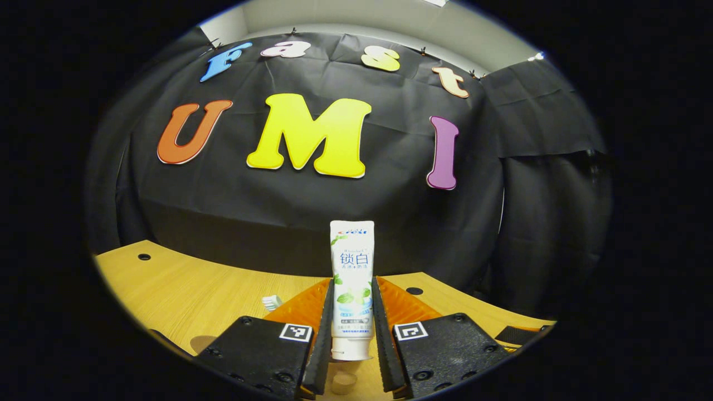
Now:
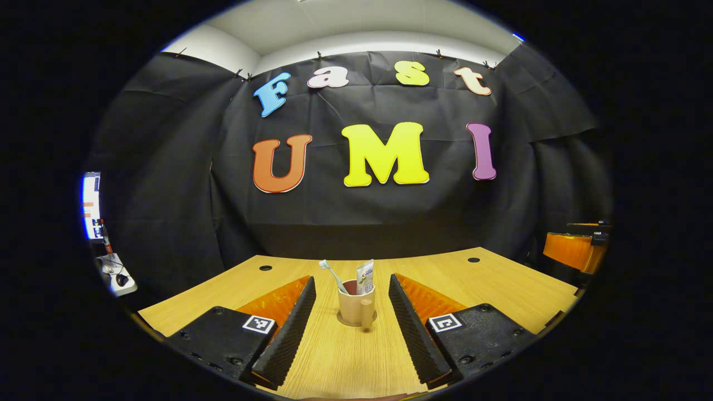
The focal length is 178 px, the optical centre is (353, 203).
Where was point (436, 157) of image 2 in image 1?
[381, 148]
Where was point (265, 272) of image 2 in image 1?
[142, 262]
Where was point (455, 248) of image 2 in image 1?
[390, 271]
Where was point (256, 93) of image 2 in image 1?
[211, 59]
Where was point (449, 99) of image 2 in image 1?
[416, 90]
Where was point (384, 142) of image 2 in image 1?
[314, 117]
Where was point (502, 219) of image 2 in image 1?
[456, 239]
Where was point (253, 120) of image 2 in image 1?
[190, 83]
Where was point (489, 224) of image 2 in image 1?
[437, 245]
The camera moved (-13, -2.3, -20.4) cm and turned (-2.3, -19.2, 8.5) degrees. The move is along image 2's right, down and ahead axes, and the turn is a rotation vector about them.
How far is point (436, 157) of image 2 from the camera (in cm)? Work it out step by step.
In image 1: (381, 148)
Lens distortion: too large to triangulate
Estimated depth ~ 68.3 cm
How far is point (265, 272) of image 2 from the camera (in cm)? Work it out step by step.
In image 1: (142, 262)
Lens distortion: too large to triangulate
Estimated depth ~ 54.6 cm
